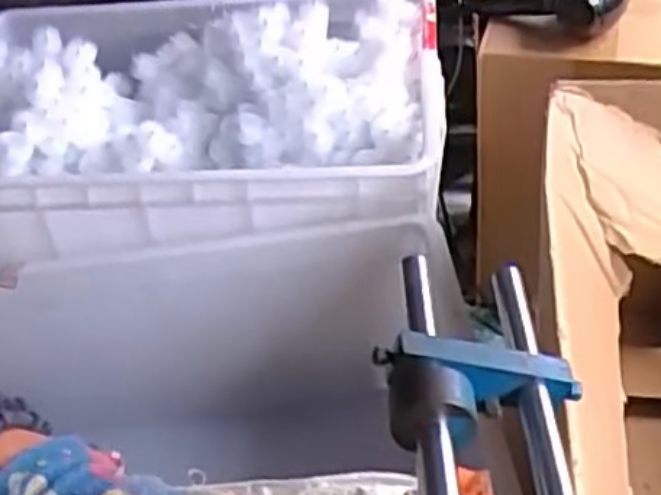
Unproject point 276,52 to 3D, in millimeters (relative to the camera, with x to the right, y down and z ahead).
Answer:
(-61, -220, 1047)

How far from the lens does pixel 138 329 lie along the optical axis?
1.04m

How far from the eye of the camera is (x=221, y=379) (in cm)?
108.9

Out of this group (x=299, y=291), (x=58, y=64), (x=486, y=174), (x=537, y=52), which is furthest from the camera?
(x=486, y=174)

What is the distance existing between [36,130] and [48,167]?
4.8 centimetres

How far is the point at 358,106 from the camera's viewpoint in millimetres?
1009

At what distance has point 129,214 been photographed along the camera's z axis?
0.97 metres

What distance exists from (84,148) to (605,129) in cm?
56.4

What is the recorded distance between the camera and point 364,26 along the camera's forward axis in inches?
45.47

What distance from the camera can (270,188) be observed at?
0.93 metres

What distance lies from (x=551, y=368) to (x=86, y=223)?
641 millimetres

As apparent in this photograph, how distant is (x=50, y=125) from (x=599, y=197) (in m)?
0.59

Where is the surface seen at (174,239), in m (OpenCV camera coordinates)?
(-0.164, -0.008, 0.979)

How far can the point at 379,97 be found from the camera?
39.87 inches

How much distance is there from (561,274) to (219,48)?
0.54 metres

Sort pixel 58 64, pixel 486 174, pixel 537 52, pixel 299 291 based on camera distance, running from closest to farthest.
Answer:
1. pixel 299 291
2. pixel 58 64
3. pixel 537 52
4. pixel 486 174

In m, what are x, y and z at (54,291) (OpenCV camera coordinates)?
(-0.299, 0.048, 1.010)

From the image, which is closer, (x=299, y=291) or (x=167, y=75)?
(x=299, y=291)

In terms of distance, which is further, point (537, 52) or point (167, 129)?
point (537, 52)

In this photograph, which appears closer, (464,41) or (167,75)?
(167,75)

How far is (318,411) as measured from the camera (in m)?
1.10

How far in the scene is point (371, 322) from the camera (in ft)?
3.28

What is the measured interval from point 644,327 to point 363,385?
321 mm
